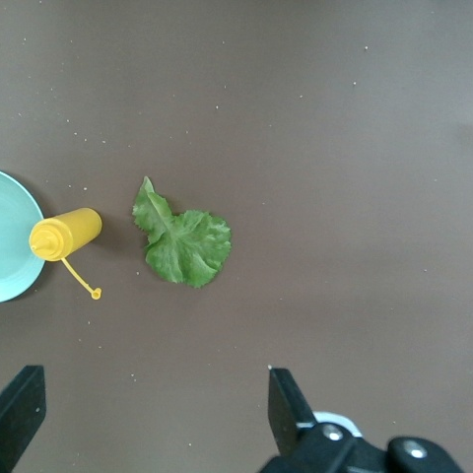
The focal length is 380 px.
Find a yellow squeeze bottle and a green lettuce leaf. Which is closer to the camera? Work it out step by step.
Yellow squeeze bottle: at (59, 236), depth ≈ 40.3 cm
Green lettuce leaf: at (188, 248), depth ≈ 54.5 cm
Depths: 40.3 < 54.5
Closer: yellow squeeze bottle
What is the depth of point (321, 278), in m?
0.560
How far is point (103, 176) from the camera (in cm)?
54.1
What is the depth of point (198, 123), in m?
0.524
